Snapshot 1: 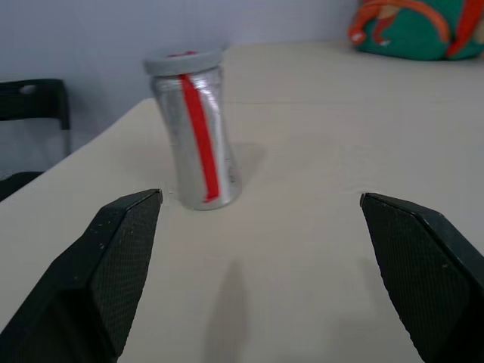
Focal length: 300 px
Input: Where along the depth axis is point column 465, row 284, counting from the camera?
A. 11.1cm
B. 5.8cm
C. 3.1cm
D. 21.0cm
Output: B.
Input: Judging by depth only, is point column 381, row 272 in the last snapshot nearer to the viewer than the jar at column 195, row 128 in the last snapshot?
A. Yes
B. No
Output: A.
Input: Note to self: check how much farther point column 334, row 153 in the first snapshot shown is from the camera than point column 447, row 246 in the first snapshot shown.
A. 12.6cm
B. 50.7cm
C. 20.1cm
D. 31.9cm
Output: C.
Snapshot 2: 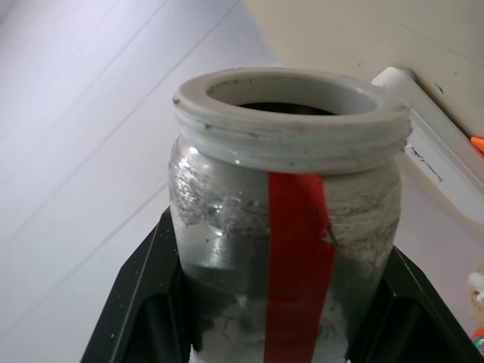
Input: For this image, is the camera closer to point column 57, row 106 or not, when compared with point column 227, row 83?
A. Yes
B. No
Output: B.
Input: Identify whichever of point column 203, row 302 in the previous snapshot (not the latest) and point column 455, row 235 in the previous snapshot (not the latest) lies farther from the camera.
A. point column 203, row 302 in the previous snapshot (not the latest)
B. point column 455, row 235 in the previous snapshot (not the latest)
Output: A.
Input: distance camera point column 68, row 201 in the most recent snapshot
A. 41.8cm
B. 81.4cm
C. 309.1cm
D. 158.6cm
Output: B.
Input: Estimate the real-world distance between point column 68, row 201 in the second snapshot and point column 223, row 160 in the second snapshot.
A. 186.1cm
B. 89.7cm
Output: B.
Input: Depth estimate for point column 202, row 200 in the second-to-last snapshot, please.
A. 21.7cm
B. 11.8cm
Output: A.
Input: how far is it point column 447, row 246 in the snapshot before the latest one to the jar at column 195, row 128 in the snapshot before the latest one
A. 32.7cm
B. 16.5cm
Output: B.
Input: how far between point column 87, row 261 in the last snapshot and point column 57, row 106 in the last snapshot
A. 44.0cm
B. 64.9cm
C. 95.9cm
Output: A.
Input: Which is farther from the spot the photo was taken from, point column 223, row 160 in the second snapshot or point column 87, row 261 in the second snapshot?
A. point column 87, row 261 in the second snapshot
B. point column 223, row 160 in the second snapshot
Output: A.
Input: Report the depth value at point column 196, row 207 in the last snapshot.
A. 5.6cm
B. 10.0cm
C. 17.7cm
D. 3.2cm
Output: A.
